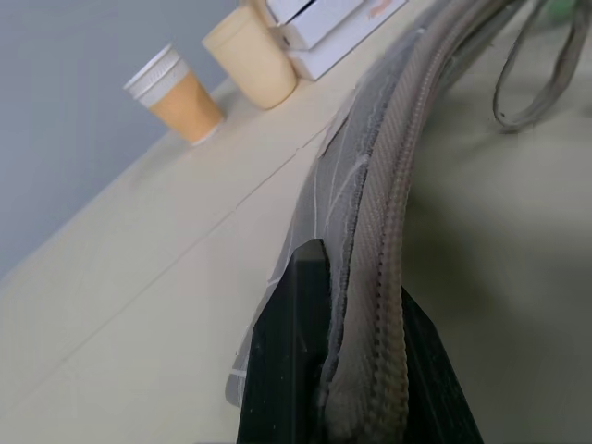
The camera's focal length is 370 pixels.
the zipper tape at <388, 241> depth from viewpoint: 6.5 cm
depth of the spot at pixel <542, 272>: 10.9 cm
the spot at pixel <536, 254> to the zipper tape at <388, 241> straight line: 7.6 cm
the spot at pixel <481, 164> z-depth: 15.1 cm
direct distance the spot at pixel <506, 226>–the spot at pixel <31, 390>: 32.1 cm
